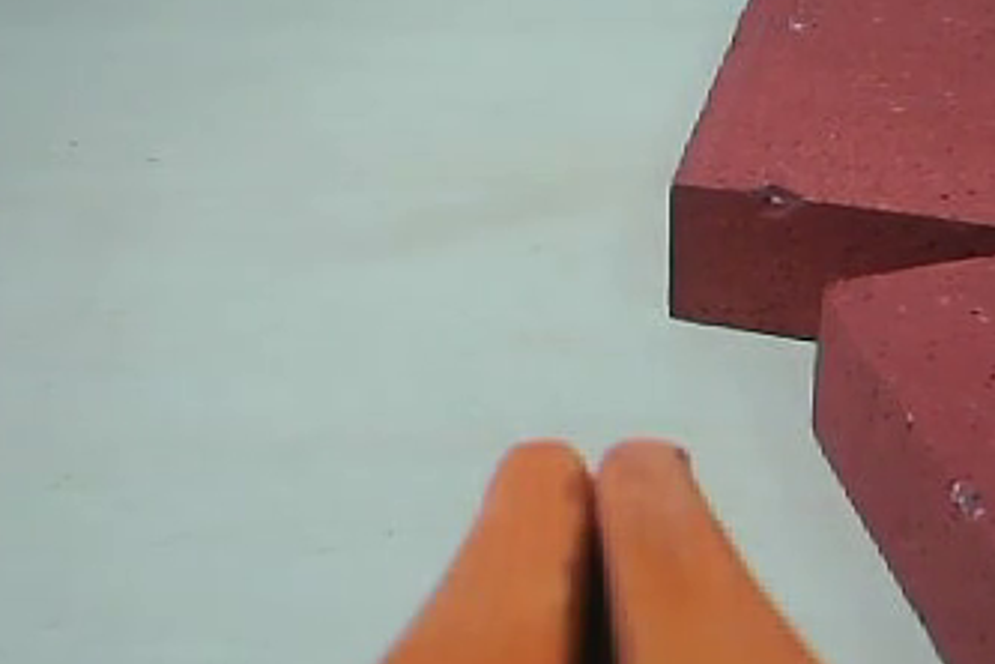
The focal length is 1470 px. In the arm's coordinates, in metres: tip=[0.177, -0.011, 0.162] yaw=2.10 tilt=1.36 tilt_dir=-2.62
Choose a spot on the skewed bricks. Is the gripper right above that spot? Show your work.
Skewed bricks: pixel (891, 115)
Where the gripper would land: below the image
Error right in the image: about 0.106 m
Error up in the image: about 0.326 m
Image right, in the arm's axes = (cos(yaw), sin(yaw)) = (cos(2.10), sin(2.10)) = (-0.505, 0.863)
Image up, in the arm's axes = (-sin(yaw), cos(yaw)) = (-0.863, -0.505)
Move = error right * image right + error up * image up = 0.106 * (-0.505, 0.863) + 0.326 * (-0.863, -0.505) = (-0.335, -0.073) m
Target = tip + move = (0.177, -0.011) + (-0.335, -0.073) = (-0.158, -0.084) m
Length of the move = sqrt((-0.335)^2 + (-0.073)^2) = 0.343 m
Lined up (within 0.02 m)? 0.343 >= 0.02, so no
